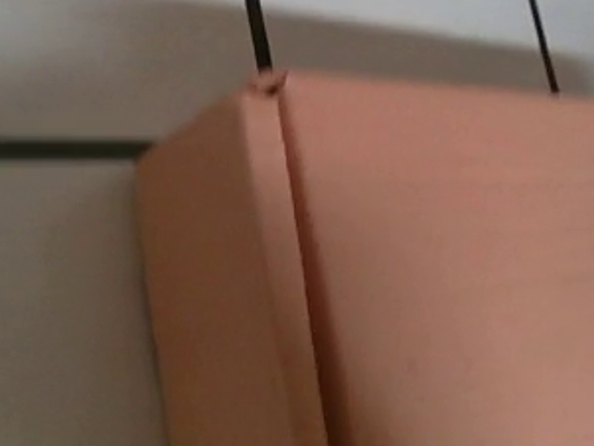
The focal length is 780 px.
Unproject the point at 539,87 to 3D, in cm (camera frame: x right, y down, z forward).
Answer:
(6.8, -3.8, 21.9)

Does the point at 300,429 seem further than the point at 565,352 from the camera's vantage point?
No

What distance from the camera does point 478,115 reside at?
132mm

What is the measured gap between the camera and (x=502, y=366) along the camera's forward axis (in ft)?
0.399

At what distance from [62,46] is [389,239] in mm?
69

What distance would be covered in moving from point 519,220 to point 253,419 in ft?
0.187

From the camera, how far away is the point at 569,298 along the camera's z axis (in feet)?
0.442

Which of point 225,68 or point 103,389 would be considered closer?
point 103,389

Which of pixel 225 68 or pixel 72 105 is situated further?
pixel 225 68

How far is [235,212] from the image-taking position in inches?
4.29

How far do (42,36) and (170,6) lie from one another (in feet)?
0.092

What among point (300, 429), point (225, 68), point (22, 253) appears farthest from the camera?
point (225, 68)

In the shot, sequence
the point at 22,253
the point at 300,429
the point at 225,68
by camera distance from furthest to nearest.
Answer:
1. the point at 225,68
2. the point at 22,253
3. the point at 300,429

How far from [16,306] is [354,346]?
0.180 feet

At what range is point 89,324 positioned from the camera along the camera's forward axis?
0.424ft

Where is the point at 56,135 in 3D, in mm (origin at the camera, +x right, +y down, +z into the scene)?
(-41, -15, 134)

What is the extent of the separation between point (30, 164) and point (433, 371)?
73 millimetres

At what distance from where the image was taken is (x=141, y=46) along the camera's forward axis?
0.483 ft

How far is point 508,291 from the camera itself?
0.415ft

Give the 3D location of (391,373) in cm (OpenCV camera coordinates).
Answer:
(1.3, 2.1, 10.9)

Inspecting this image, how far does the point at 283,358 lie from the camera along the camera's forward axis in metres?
0.102

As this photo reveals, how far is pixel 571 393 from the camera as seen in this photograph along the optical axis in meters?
0.129

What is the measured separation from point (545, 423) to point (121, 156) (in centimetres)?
8.5
